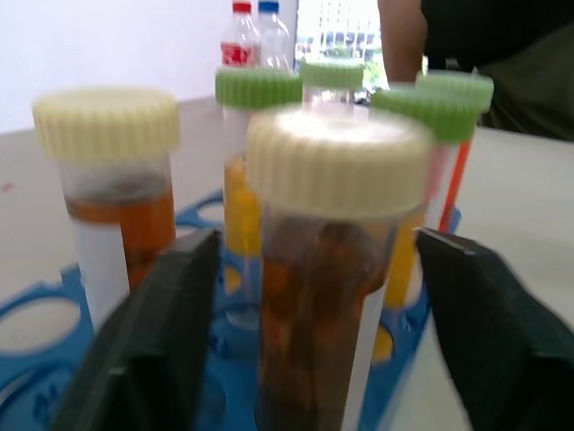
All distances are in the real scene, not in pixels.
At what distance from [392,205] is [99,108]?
7.2 cm

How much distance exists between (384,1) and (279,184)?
2.876ft

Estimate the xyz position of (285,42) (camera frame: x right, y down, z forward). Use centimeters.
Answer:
(-0.2, -25.9, 60.0)

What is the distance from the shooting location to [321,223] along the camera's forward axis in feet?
0.262

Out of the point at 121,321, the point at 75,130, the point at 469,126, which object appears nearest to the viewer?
the point at 121,321

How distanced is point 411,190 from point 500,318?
0.027m

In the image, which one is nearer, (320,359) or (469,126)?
(320,359)

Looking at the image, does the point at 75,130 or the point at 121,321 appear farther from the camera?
the point at 75,130

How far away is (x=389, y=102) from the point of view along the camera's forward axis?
13.6 centimetres

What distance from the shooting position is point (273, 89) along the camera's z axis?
0.455 feet

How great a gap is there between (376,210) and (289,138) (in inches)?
0.81

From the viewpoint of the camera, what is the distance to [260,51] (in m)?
0.582

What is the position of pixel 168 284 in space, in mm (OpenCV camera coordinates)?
(-21, 12, 72)

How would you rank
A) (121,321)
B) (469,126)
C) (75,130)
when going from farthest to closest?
(469,126), (75,130), (121,321)

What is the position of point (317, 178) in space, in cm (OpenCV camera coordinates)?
(0.5, -0.7, 7.1)

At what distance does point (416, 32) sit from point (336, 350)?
0.863 meters

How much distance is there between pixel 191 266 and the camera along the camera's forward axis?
0.263 feet

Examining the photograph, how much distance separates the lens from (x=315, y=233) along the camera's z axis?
0.081 meters

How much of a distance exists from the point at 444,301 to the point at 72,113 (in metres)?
0.094

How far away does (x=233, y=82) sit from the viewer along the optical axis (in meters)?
0.137

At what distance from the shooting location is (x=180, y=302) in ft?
0.225

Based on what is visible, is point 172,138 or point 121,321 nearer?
point 121,321

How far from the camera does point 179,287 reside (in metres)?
0.071
